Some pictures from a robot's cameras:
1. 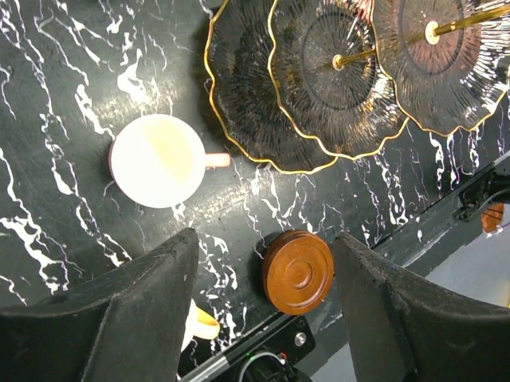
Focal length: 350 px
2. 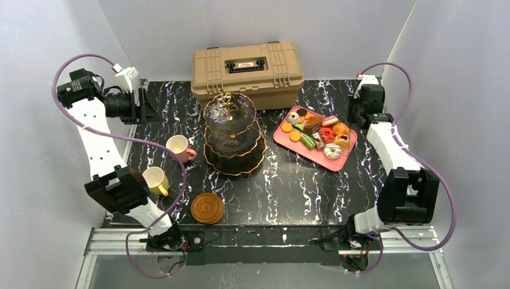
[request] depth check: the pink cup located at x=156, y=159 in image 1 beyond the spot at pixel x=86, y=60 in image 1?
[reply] No.
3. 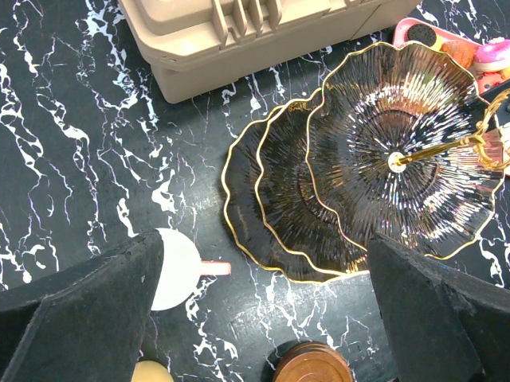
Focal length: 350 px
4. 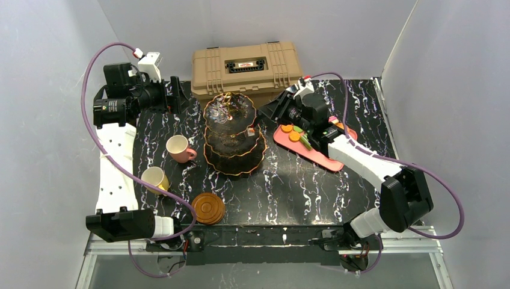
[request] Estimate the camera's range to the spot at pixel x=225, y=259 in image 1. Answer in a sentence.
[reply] In camera coordinates, the spot at pixel x=225, y=259 in image 1 has a depth of 0.458 meters.
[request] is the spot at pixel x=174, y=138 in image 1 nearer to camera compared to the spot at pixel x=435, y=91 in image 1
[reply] No.
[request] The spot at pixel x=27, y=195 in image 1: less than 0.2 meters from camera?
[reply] No.
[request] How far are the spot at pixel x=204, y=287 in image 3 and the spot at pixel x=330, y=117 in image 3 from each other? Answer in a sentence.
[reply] distance from the spot at pixel x=204, y=287 in image 3 to the spot at pixel x=330, y=117 in image 3 is roughly 0.303 meters
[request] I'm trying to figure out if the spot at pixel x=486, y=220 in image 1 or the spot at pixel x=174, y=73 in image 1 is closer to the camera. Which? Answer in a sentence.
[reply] Comparing the spot at pixel x=486, y=220 in image 1 with the spot at pixel x=174, y=73 in image 1, the nearer to the camera is the spot at pixel x=174, y=73 in image 1.
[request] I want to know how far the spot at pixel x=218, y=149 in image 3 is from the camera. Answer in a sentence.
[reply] The camera sees the spot at pixel x=218, y=149 in image 3 at a depth of 0.488 meters.
